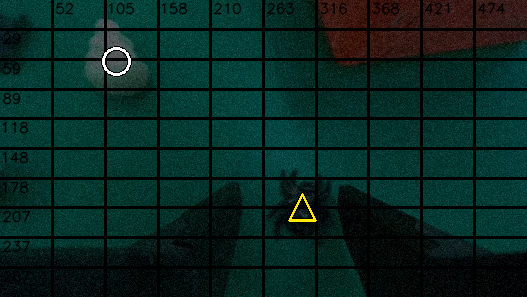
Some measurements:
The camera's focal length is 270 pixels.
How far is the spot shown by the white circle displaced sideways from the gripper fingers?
7.0 centimeters to the left.
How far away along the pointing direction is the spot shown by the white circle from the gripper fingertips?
1.6 centimeters.
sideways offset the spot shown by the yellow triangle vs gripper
0.5 centimeters to the right.
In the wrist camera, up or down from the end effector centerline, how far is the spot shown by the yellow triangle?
0.8 centimeters down.
